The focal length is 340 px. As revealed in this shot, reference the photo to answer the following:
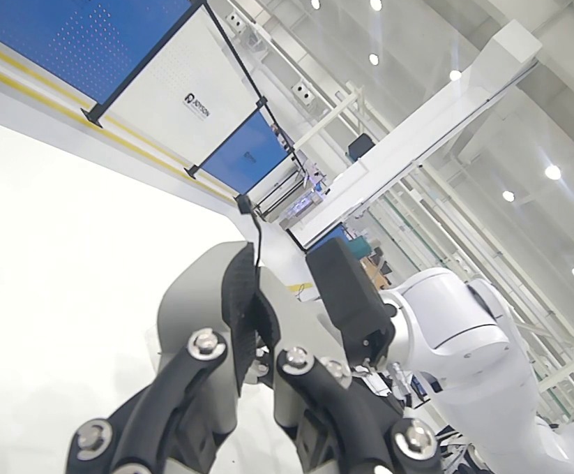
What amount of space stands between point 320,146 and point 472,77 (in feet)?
8.163

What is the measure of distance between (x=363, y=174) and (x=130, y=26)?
3.648m

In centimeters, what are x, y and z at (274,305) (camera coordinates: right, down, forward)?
(-0.4, 2.3, 11.0)

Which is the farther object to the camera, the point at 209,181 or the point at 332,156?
the point at 332,156

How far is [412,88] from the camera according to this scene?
5.729m

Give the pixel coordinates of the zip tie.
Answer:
(245, 204)

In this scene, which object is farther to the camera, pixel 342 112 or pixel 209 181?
pixel 342 112

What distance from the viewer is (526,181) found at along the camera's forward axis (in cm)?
535.9

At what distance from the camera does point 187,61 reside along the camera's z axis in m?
2.552

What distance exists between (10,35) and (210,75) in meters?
1.427

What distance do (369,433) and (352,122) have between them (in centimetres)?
660.0

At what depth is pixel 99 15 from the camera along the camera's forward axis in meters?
1.882

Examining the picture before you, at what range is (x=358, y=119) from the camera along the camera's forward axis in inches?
242.08

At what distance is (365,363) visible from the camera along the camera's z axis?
29.6 centimetres

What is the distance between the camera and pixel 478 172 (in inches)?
235.98

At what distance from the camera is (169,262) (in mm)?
471

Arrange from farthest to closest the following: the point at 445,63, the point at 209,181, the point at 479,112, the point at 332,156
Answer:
1. the point at 332,156
2. the point at 445,63
3. the point at 479,112
4. the point at 209,181

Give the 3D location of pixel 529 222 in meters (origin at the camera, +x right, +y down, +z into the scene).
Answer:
(3.914, -0.230, 5.704)
